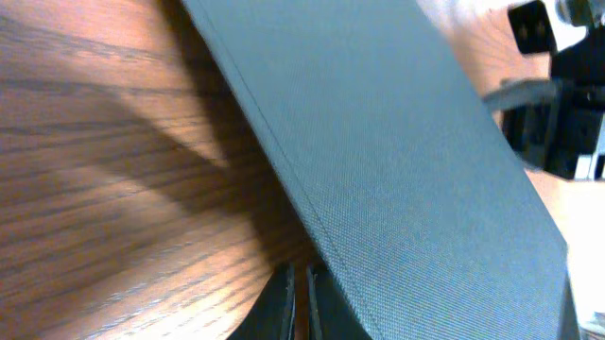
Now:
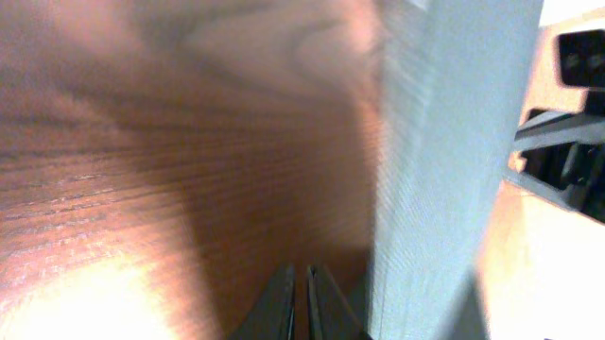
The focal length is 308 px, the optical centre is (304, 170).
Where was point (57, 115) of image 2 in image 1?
[46, 81]
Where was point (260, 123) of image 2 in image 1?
hidden
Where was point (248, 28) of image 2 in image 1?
out of view
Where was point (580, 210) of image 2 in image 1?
moved
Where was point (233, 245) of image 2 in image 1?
[283, 239]
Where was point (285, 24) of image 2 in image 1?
out of view
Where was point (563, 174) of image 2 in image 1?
moved
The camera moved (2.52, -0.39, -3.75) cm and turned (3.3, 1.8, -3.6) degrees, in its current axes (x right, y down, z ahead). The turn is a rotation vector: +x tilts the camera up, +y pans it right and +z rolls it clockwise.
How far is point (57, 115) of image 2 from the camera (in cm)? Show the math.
Same point in image 1: (46, 81)
Lens distortion: small
Without the rotation = (46, 81) rotated by (-3.3, -1.8, 3.6) degrees = (39, 81)
Disparity in y = 81 - 115 = -34 px
Pixels from centre = 81 - 170 = -89 px
Depth = (focal length * move down - pixels from centre * move ahead) / disparity = (308 * (-0.39) - (-89) * (-3.75)) / (-34) = (-120.12 - 333.75) / (-34) = -453.87 / (-34) = 13.3 cm
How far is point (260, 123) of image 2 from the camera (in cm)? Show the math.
Same point in image 1: hidden, so can't triangulate
Depth by eye ~ 21.2 cm
